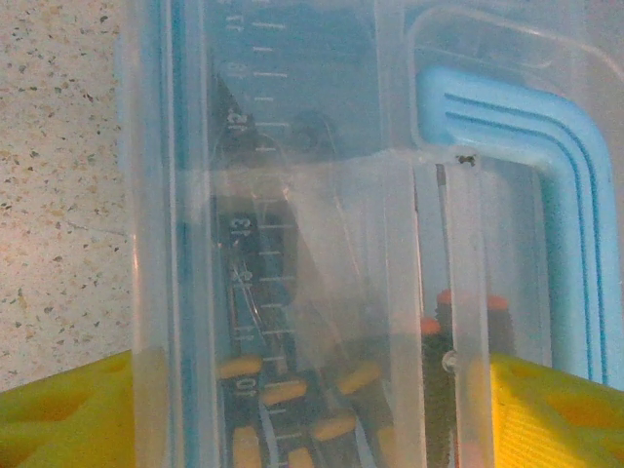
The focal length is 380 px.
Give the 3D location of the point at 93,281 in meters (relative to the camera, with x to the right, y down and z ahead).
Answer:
(-0.103, 0.022, 0.177)

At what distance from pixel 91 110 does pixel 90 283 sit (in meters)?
0.082

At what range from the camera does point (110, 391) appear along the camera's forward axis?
0.070 meters

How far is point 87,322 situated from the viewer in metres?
0.175

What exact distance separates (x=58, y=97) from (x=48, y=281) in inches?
3.38

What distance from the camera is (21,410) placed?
0.067m

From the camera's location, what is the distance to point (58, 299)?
0.567ft

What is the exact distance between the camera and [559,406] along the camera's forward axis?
6.7cm

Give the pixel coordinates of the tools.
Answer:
(292, 395)

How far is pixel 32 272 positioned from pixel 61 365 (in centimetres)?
4.4

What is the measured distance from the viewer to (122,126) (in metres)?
0.182

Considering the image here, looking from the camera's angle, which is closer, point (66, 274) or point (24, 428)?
point (24, 428)

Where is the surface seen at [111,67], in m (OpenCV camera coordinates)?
(-0.097, -0.080, 0.182)

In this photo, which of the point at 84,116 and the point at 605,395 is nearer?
the point at 605,395

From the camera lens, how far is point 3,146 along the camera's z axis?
0.169 meters

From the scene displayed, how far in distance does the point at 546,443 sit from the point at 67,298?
0.188 metres

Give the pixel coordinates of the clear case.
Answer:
[292, 195]

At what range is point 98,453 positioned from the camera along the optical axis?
0.067 m
